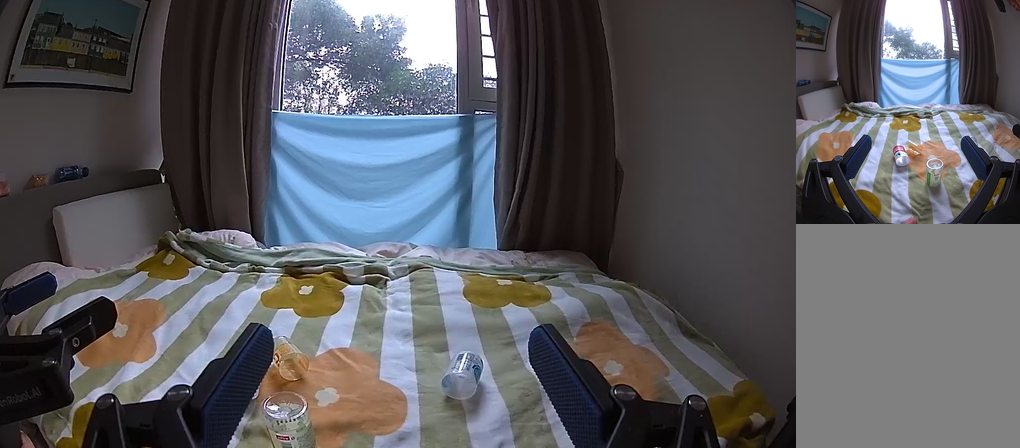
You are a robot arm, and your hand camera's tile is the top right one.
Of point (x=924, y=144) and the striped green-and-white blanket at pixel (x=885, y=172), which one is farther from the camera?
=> Point (x=924, y=144)
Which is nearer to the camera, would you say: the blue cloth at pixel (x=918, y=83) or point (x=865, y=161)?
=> Point (x=865, y=161)
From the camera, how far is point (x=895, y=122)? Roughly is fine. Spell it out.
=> Eighty-three centimetres
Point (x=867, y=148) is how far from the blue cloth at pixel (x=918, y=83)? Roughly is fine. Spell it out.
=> One hundred twenty-eight centimetres
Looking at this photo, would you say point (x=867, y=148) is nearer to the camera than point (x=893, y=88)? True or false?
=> True
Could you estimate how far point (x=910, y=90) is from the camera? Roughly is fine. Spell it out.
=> One hundred thirty-three centimetres
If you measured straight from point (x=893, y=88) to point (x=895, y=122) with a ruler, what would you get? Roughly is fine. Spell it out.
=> Sixty-four centimetres
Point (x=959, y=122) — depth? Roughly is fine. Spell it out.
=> Seventy-two centimetres
